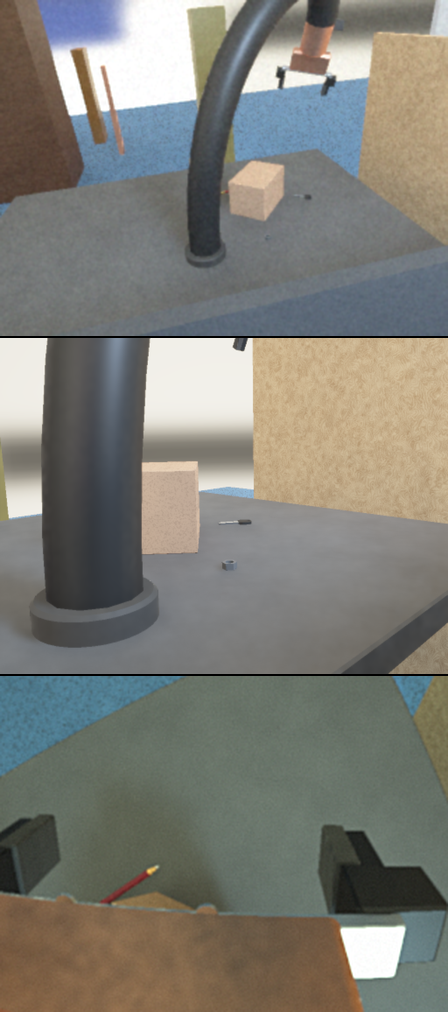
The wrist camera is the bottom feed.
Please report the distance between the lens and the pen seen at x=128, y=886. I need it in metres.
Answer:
0.460
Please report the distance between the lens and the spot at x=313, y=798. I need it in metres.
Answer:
0.412
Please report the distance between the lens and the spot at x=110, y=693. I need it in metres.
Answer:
1.319
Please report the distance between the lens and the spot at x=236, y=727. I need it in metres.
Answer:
0.433
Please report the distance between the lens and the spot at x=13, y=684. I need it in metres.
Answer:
1.446
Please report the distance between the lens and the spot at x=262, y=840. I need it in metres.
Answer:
0.426
